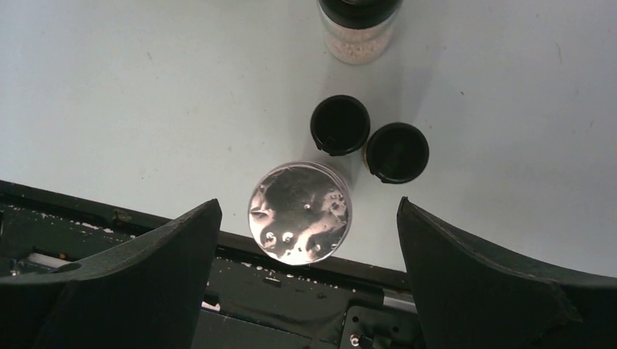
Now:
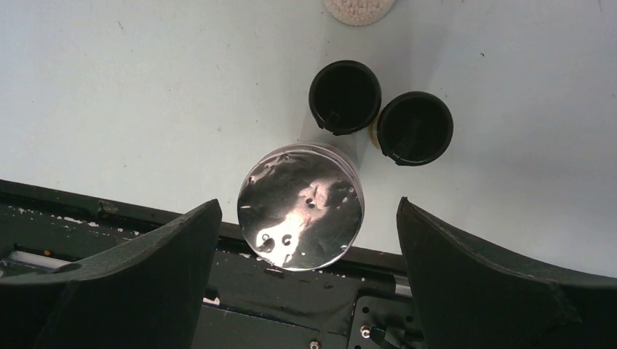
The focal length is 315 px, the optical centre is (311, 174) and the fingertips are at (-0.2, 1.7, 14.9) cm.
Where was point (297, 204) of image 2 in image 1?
[297, 208]
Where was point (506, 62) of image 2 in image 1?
[483, 100]
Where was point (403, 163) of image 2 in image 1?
[387, 181]
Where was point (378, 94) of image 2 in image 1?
[368, 123]
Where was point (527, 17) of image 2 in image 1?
[500, 63]
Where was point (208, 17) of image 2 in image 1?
[226, 52]
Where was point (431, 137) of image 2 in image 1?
[411, 160]
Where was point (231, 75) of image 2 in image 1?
[242, 102]
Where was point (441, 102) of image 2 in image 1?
[419, 132]
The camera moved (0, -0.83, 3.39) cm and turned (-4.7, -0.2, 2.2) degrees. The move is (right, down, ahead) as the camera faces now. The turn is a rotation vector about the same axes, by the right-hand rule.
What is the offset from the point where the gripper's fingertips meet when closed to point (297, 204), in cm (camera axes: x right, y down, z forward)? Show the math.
In image 1: (297, 208)
Lens distortion: small
Corrected for the turn = (297, 208) rotated by (4.7, 0.2, -2.2) degrees = (299, 183)
Disparity in y = 183 - 204 = -21 px
Pixels from centre = 183 - 174 = 9 px
Depth = (focal length · move down - pixels from centre · move ahead) / disparity = (315 · (-0.83) - 9 · 3.39) / (-21) = (-261.45 - 30.51) / (-21) = -291.96 / (-21) = 13.9 cm
Right of the camera = (x - centre x) · depth / focal length = (297 - 311) · 13.9 / 315 = -0.6 cm
Down from the camera = (y - centre y) · depth / focal length = (204 - 174) · 13.9 / 315 = 1.3 cm
From the fingertips = (right, down, depth) - fingertips = (-0.6, 1.3, 13.9) - (-0.2, 1.7, 14.9) = (-0.4, -0.4, -1.0) cm
Would the fingertips close on that exact spot? maybe
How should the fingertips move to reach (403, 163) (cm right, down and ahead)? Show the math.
In image 1: (387, 181)
Lens distortion: small
Corrected for the turn = (387, 181) rotated by (4.7, 0.2, -2.2) degrees = (388, 152)
Disparity in x = 388 - 403 = -15 px
Pixels from centre = 388 - 311 = 77 px
Depth = (focal length · move right - pixels from centre · move ahead) / disparity = (315 · 0 - 77 · 3.39) / (-15) = (0 - 261.03) / (-15) = -261.03 / (-15) = 17.4 cm
Right of the camera = (x - centre x) · depth / focal length = (403 - 311) · 17.4 / 315 = 5.1 cm
Down from the camera = (y - centre y) · depth / focal length = (163 - 174) · 17.4 / 315 = -0.6 cm
From the fingertips = (right, down, depth) - fingertips = (5.1, -0.6, 17.4) - (-0.2, 1.7, 14.9) = (5.3, -2.3, 2.5) cm
Would the fingertips close on that exact spot? no
